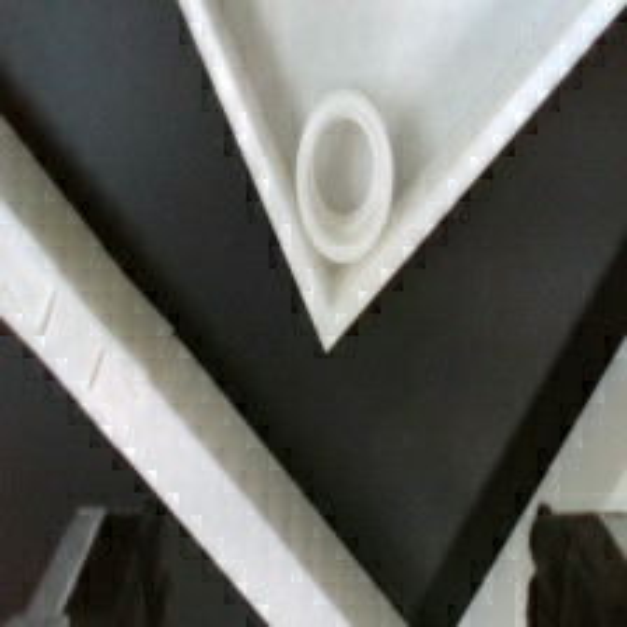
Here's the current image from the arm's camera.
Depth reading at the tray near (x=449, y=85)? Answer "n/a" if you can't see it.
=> 0.172 meters
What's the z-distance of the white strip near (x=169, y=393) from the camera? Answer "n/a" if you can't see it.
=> 0.170 meters
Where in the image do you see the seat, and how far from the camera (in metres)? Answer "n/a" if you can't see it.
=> n/a
